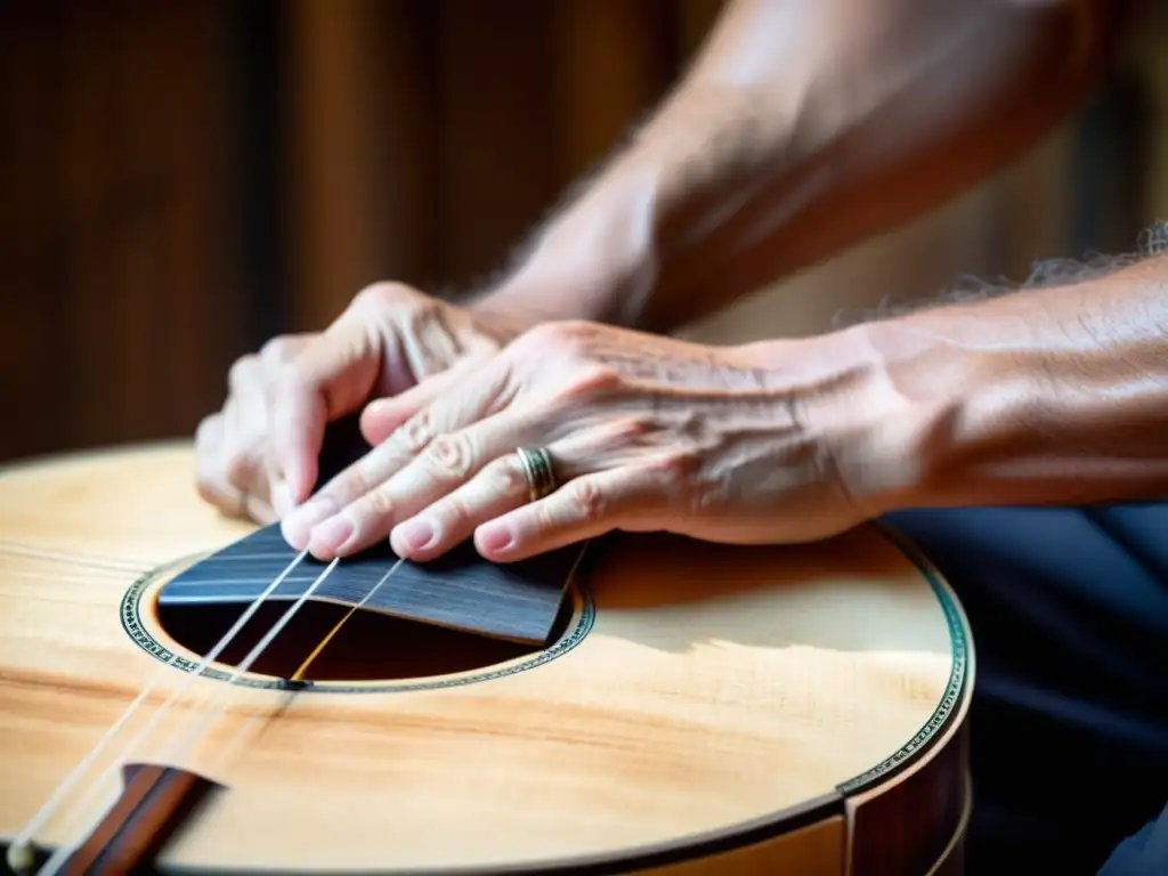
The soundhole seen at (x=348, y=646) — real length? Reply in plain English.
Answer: Around 4.1 in, longest side.
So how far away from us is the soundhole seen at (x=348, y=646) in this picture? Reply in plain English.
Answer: 17.5 in from the camera.
